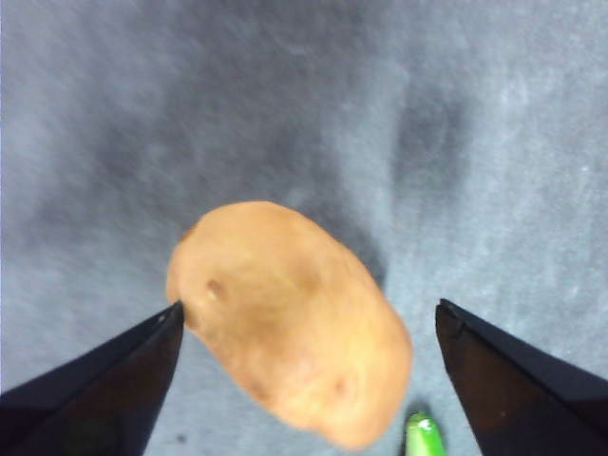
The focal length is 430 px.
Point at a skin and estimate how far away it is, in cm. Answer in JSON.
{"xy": [290, 323], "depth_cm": 12.5}
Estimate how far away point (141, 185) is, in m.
0.161
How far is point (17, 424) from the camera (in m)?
0.066
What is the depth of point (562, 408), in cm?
7.8
